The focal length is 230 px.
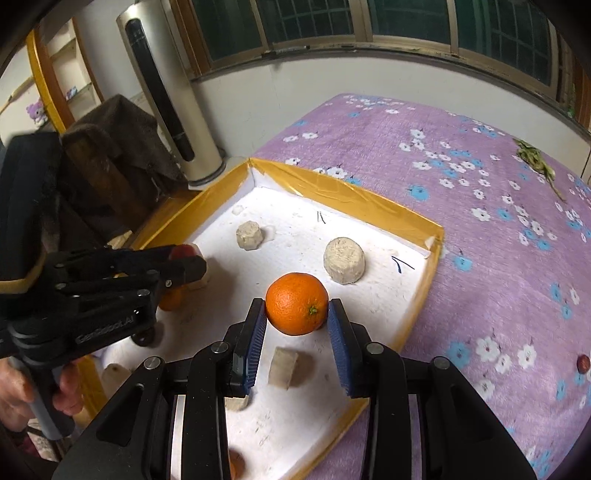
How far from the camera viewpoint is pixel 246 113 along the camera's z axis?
1.462 m

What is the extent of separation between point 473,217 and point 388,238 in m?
0.119

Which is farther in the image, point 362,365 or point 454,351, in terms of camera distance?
point 454,351

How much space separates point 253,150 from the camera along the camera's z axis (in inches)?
69.27

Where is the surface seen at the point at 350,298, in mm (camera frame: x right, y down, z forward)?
(46, 42, 177)

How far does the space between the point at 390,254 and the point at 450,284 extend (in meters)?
0.064

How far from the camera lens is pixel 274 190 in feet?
0.888

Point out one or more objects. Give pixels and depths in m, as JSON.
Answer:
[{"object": "beige lumps", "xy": [344, 260], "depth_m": 0.167}, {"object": "orange", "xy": [296, 308], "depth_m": 0.106}, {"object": "yellow-rimmed white tray", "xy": [355, 201], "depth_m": 0.206}, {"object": "purple floral worktop", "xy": [480, 259], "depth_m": 0.168}]

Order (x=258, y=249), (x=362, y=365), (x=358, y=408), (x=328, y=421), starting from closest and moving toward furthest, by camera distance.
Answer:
(x=362, y=365) < (x=358, y=408) < (x=328, y=421) < (x=258, y=249)

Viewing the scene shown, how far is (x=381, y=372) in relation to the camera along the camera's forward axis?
0.198ft

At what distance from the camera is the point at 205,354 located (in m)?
0.070

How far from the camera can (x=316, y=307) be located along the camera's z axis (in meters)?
0.108

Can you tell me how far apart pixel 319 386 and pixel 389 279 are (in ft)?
0.341

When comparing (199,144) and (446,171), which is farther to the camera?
(199,144)

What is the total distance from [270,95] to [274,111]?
0.409 ft

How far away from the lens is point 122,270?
0.441 ft

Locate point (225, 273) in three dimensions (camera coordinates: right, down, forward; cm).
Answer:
(-6.5, 2.6, 21.1)

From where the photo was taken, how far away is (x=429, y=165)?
26.6 cm
